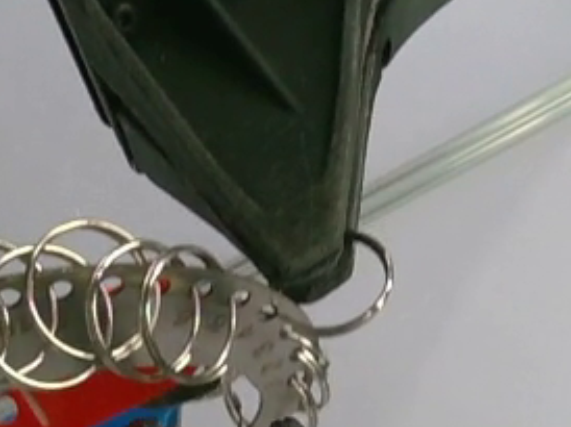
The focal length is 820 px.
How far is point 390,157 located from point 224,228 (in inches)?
34.41

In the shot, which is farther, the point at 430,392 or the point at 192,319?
the point at 430,392

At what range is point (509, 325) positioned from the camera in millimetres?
874

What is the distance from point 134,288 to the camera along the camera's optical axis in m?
0.131

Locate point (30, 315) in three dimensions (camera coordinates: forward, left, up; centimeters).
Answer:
(12.4, 4.0, -1.6)

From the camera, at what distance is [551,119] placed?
1040 mm

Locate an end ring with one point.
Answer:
[351, 284]

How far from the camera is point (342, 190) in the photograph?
155mm

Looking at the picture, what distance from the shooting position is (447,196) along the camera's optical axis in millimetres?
1019

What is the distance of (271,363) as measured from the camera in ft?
0.485

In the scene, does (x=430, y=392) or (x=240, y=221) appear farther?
(x=430, y=392)

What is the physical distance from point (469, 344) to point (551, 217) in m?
0.185

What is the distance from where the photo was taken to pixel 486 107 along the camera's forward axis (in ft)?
3.375

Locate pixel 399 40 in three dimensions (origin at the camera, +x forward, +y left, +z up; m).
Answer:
(0.217, -0.028, 0.043)

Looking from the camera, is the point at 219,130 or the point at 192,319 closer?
the point at 192,319

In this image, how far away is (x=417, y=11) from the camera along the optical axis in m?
0.221

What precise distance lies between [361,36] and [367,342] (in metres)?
0.762

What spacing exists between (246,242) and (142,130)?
0.161 ft
